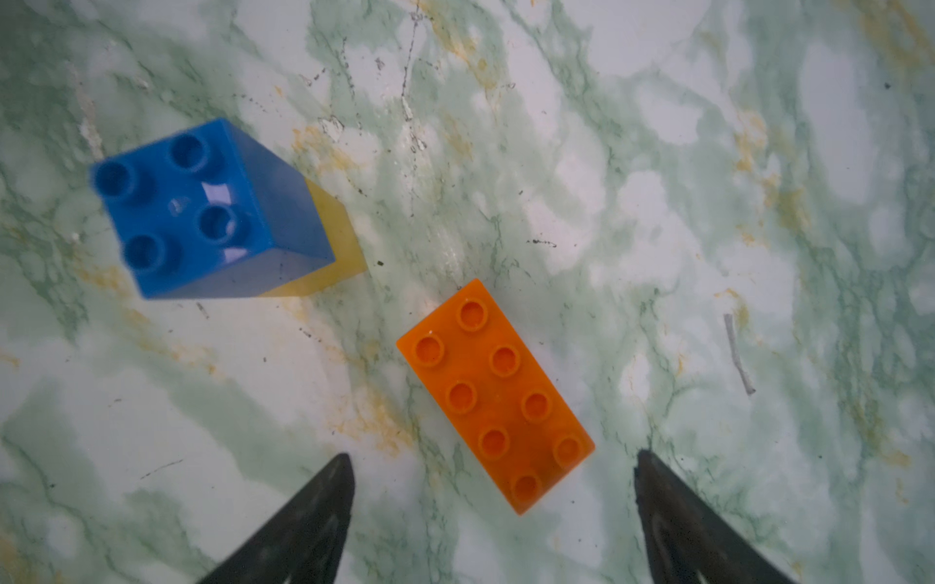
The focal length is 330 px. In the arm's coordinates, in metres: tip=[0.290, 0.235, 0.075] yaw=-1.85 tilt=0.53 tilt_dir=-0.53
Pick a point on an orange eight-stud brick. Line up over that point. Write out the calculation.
Orange eight-stud brick: at (494, 394)
Going straight down, the gripper lands at: (498, 463)
Gap right in the picture ≈ -0.001 m
Gap up in the picture ≈ 0.019 m
Picture right, in the arm's axes = (cos(yaw), sin(yaw)) = (cos(-1.85), sin(-1.85)) = (-0.276, -0.961)
Picture up, in the arm's axes = (-sin(yaw), cos(yaw)) = (0.961, -0.276)
Move = gap right × picture right + gap up × picture up = -0.001 × (-0.276, -0.961) + 0.019 × (0.961, -0.276) = (0.019, -0.004) m
New position = tip + move = (0.290, 0.235) + (0.019, -0.004) = (0.309, 0.231) m
Length of the move = √(0.019² + (-0.004)²) = 0.019 m
Lined up before the move (within 0.02 m)? 0.019 < 0.02, so yes
